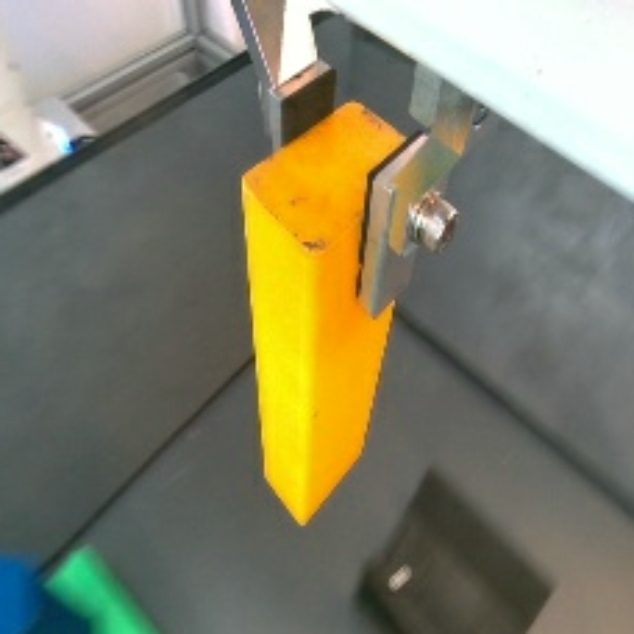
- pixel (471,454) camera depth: 44 centimetres
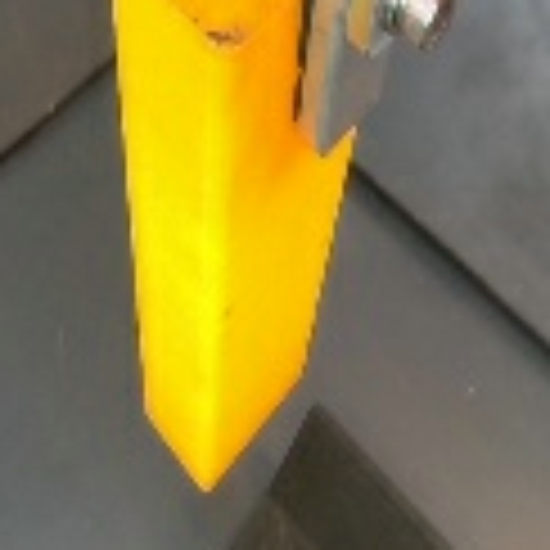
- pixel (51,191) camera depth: 39 centimetres
